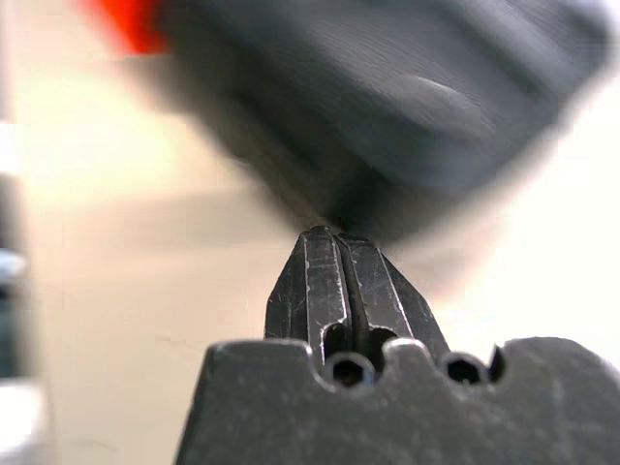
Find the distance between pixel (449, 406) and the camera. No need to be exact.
Approx. 5 centimeters.
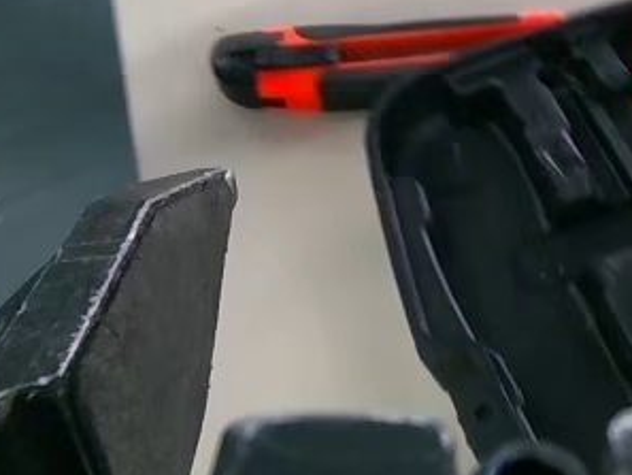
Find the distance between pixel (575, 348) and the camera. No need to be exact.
Approx. 23 centimeters.
